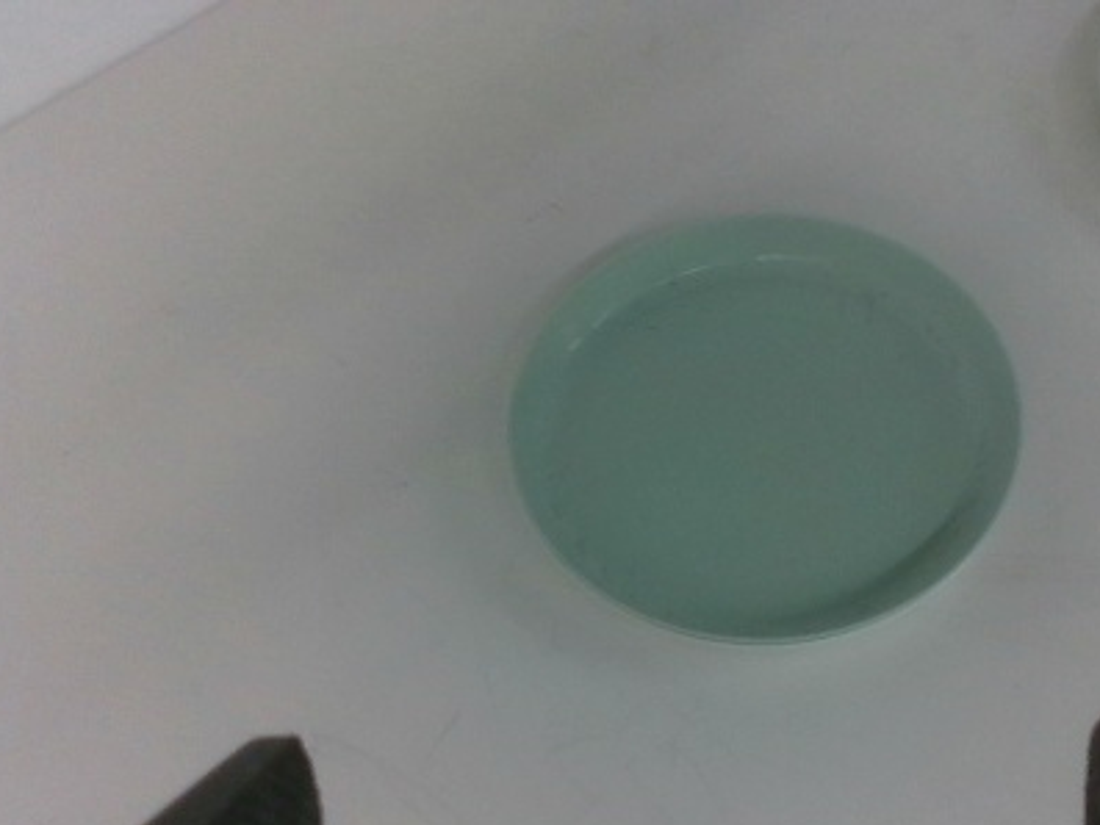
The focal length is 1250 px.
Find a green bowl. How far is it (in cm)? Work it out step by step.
Position in the image: (768, 391)
Opposite edges: (511, 429), (1018, 429)
Size in the image = 1018 - 511 = 507 px
Physical size ≈ 18.8 cm
Distance from the camera = focal length * physical size / size in the image = 1250 * 18.8 / 507 = 46.4 cm
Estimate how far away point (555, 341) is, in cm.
49.5
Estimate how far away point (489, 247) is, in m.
0.542
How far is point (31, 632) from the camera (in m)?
0.454
